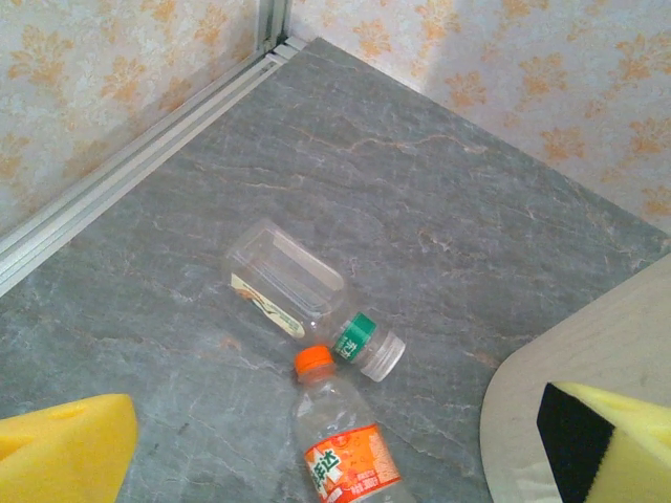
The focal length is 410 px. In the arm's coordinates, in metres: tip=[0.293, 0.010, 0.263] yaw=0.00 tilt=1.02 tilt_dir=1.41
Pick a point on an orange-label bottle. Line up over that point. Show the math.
Orange-label bottle: at (350, 465)
Going straight down, the gripper lands at: (253, 470)
Gap right in the image ≈ 0.060 m
Gap up in the image ≈ 0.001 m
Image right, in the arm's axes = (cos(yaw), sin(yaw)) = (cos(0.00), sin(0.00)) = (1.000, 0.000)
Image up, in the arm's axes = (-sin(yaw), cos(yaw)) = (0.000, 1.000)
Move = gap right × image right + gap up × image up = 0.060 × (1.000, 0.000) + 0.001 × (0.000, 1.000) = (0.060, 0.001) m
Target = tip + move = (0.293, 0.010) + (0.060, 0.001) = (0.353, 0.011) m
Length of the move = √(0.060² + 0.001²) = 0.060 m
Lined up to begin with (within 0.02 m)? 0.060 ≥ 0.02, so no
